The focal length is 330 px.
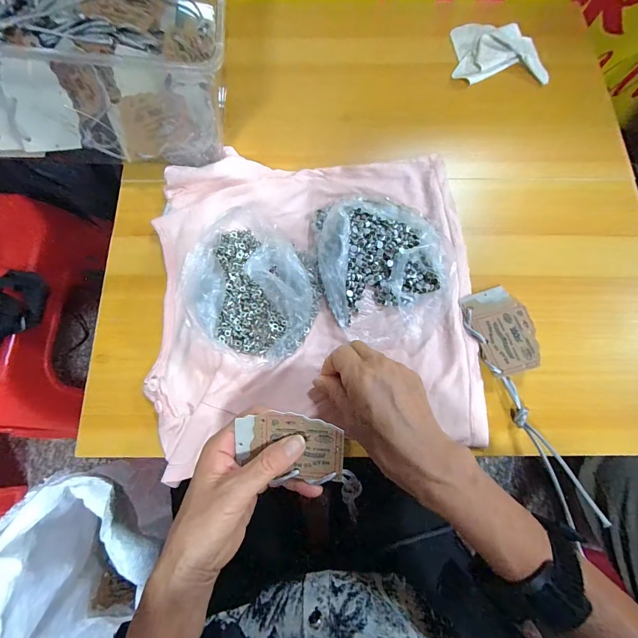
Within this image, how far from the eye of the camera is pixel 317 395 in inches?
12.57

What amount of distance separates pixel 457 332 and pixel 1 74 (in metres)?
0.510

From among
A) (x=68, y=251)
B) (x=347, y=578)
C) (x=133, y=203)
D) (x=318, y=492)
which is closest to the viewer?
(x=318, y=492)

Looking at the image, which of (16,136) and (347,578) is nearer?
(347,578)

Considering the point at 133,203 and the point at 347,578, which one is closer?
the point at 347,578

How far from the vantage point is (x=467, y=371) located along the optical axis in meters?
0.322

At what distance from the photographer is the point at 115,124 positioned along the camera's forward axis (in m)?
0.356

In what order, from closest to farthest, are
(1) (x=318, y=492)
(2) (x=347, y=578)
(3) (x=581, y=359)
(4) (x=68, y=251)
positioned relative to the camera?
1. (1) (x=318, y=492)
2. (2) (x=347, y=578)
3. (3) (x=581, y=359)
4. (4) (x=68, y=251)

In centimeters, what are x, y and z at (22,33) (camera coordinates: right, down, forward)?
(-30.8, -29.6, 34.6)

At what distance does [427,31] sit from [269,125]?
0.841 ft

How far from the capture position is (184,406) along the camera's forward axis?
0.316 m

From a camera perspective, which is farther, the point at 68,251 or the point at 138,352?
the point at 68,251

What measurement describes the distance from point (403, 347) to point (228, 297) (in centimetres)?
18.3

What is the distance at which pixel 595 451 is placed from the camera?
1.056 feet

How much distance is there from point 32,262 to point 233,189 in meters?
0.314

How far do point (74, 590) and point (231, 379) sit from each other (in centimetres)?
56.9

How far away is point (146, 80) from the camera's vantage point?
0.381 meters

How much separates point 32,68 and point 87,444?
370mm

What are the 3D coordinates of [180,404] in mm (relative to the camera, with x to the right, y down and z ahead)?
(-131, 81, 315)

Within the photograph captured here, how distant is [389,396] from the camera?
0.817 feet

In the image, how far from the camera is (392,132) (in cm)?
43.6

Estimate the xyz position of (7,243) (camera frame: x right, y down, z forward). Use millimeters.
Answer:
(-441, -107, 471)

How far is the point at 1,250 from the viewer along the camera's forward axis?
46.7cm
